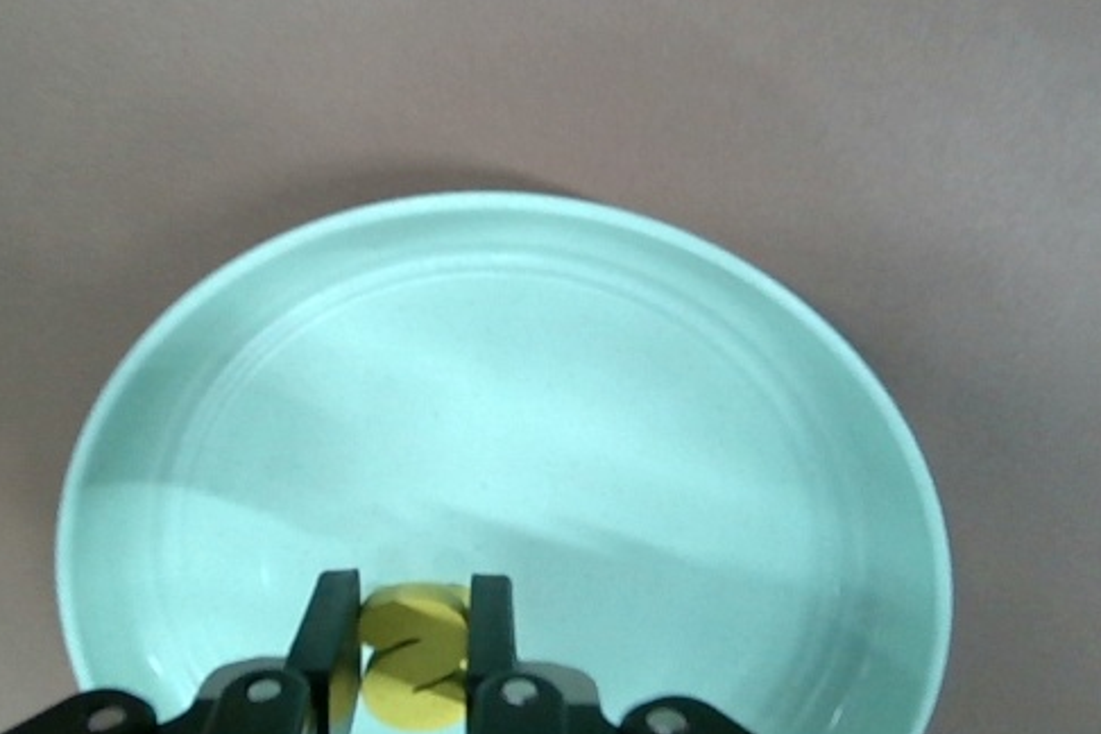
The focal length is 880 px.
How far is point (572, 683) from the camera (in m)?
0.16
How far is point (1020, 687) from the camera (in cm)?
22.0
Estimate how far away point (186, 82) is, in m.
0.19
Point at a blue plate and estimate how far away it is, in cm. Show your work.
Pixel: (544, 390)
Endpoints: (90, 422), (944, 532)
Span in pixels = sqrt((944 - 90)**2 + (532 - 422)**2) = 861 px
Real span ~ 18.4 cm
Depth = focal length * real span / span in pixels = 880 * 18.4 / 861 = 18.8 cm
